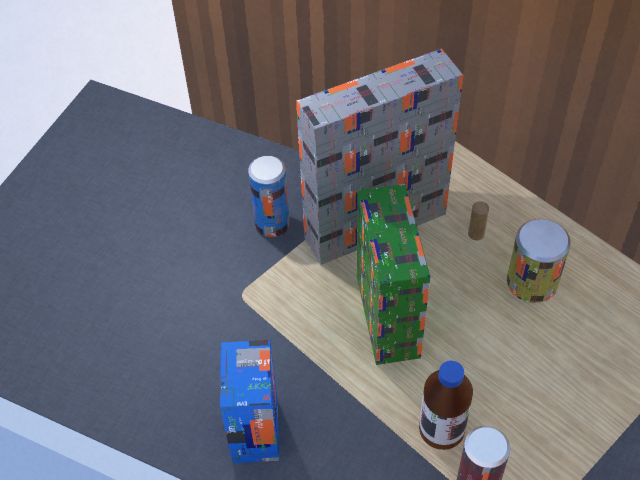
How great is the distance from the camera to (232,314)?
1433 mm

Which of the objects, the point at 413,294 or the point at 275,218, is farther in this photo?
the point at 275,218

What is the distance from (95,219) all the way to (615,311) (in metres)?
0.790

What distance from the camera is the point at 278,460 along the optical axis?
1.296m

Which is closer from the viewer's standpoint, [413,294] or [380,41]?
[413,294]

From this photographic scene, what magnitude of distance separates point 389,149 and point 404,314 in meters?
0.227

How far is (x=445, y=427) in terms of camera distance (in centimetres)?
124.8

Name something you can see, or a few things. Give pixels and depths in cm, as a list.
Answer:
- cylinder (478, 220): 146.2 cm

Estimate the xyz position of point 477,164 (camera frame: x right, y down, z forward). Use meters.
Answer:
(0.251, -0.121, 1.590)

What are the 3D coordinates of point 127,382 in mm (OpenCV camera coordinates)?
(-265, 196, 1371)

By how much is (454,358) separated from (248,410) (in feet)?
1.115

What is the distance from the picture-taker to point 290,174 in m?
1.588

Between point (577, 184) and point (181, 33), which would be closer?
point (577, 184)

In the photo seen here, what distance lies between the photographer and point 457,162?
1.594 m

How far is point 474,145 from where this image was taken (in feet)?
6.073

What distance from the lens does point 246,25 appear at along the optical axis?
1879 millimetres

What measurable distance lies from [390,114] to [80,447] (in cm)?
68.7

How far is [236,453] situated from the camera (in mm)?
1273
